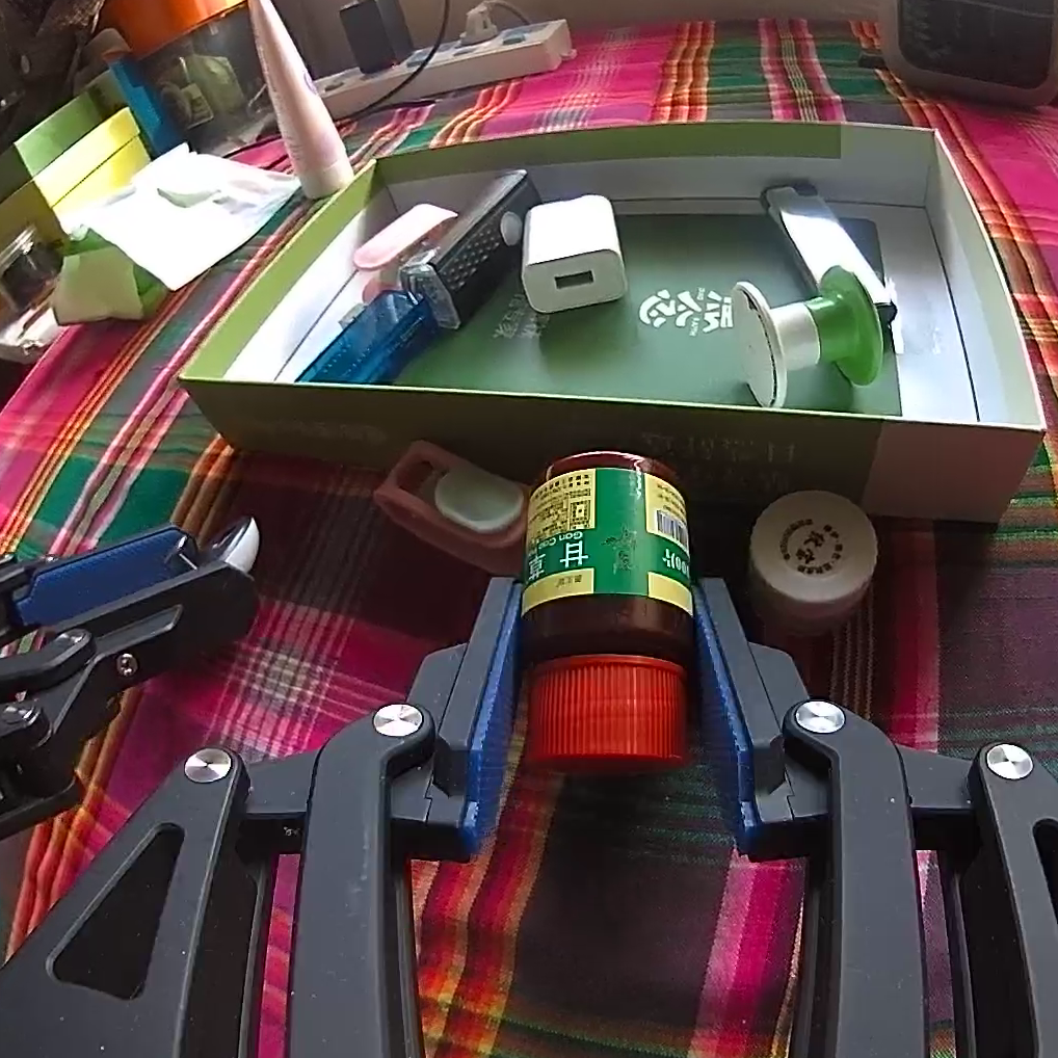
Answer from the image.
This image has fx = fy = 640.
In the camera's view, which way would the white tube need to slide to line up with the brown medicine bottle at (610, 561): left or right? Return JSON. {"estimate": "right"}
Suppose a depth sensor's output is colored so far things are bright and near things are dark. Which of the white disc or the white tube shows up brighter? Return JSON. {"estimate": "the white tube"}
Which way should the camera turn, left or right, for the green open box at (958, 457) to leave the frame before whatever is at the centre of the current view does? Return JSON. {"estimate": "left"}
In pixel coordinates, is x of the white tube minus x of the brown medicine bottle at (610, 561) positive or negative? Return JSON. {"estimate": "negative"}
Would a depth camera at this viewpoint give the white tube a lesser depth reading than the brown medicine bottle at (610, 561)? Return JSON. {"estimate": "no"}
